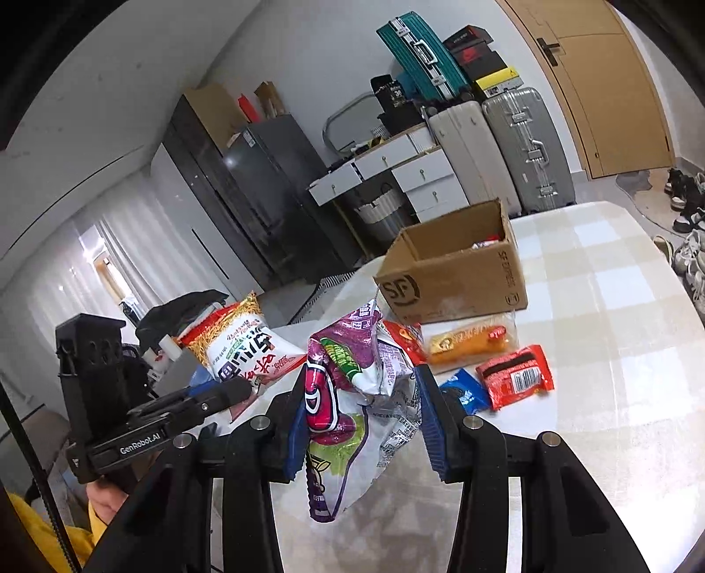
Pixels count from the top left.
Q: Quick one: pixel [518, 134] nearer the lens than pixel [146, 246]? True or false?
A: true
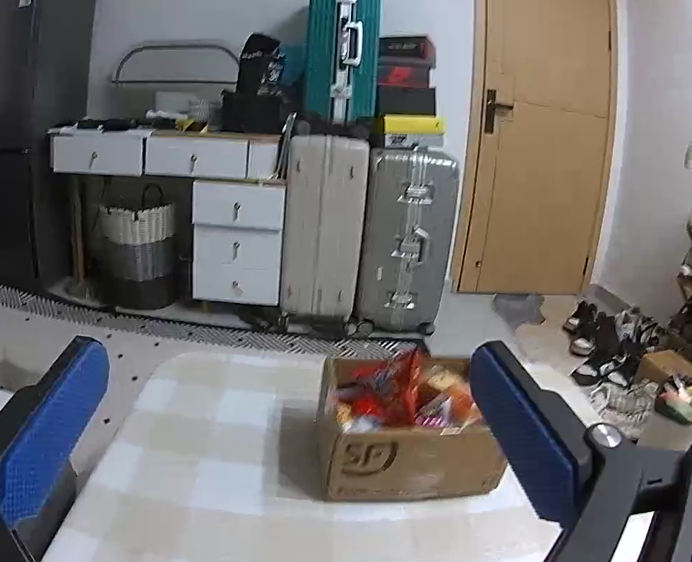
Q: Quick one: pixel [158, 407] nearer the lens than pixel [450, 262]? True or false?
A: true
